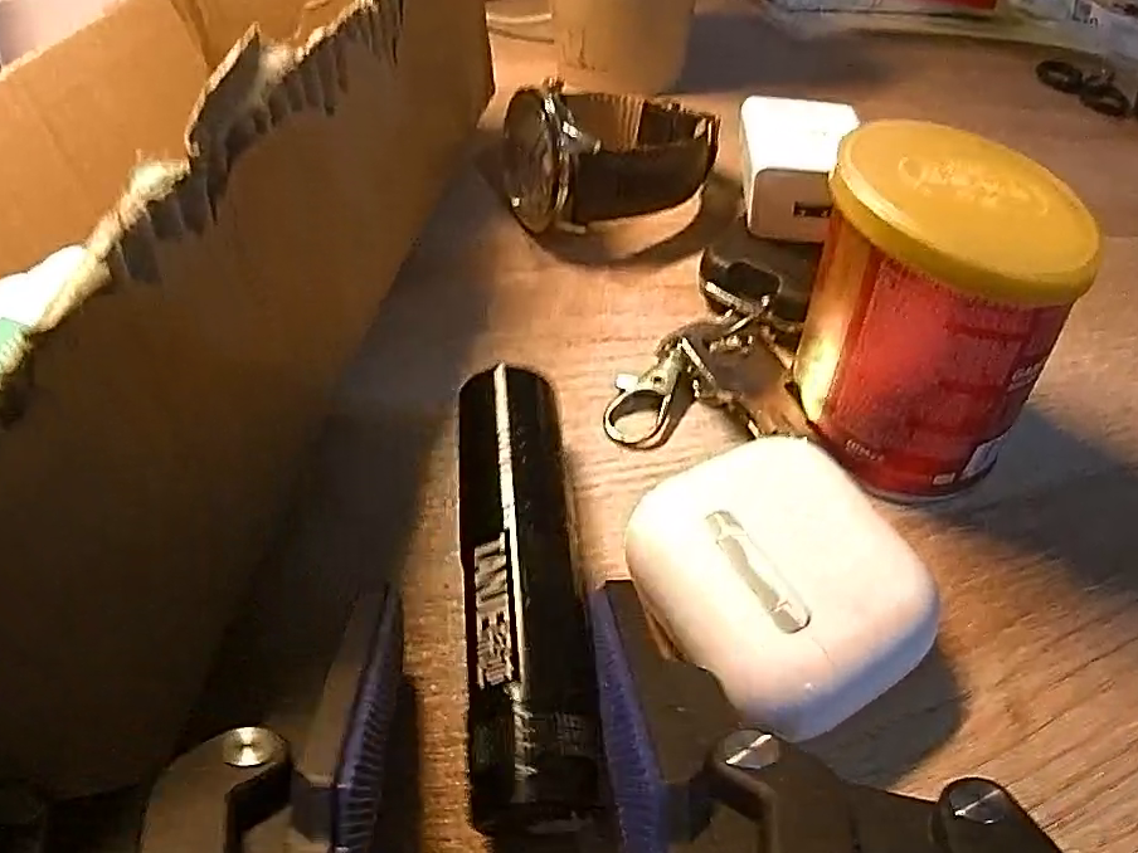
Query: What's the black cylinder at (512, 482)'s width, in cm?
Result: Approx. 1.8 centimetres
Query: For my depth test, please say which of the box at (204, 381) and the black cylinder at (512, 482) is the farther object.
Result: The black cylinder
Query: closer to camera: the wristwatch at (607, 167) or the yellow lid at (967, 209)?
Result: The yellow lid
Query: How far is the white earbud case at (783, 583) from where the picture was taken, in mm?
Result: Approx. 111 millimetres
